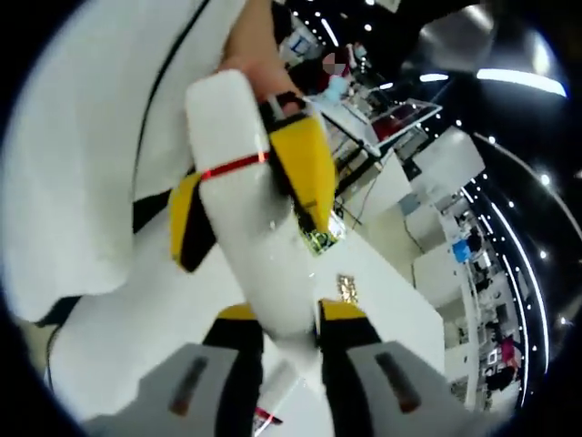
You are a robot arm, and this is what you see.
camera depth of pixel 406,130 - 401 mm
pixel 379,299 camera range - 434 mm
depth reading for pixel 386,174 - 1723 mm
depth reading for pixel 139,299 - 162 mm
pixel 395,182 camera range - 1733 mm
